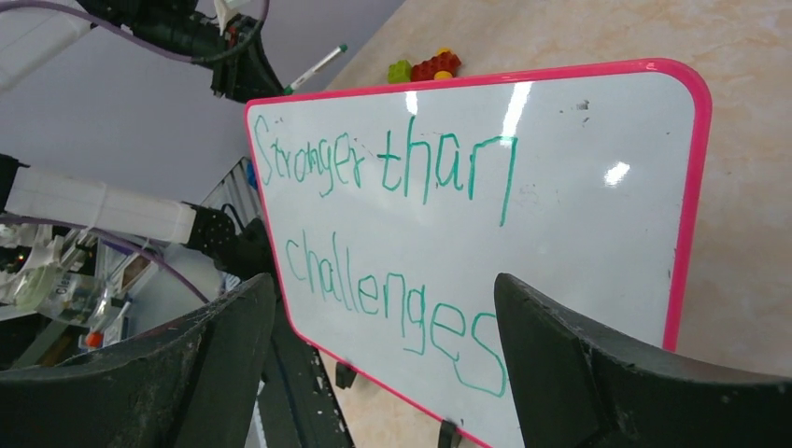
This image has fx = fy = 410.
the board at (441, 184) camera distance - 11.3 inches.
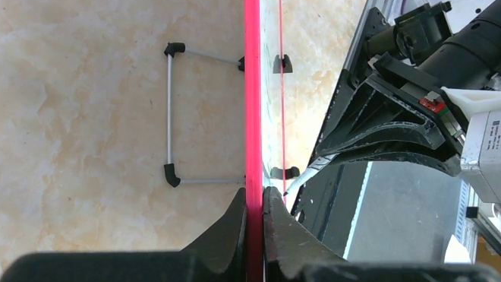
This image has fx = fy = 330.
the marker at (322, 160) camera distance - 12.5 inches.
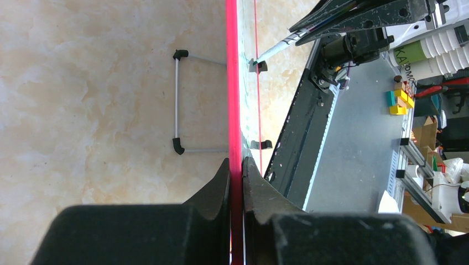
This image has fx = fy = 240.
the marker at (298, 34) camera distance - 10.4 inches.
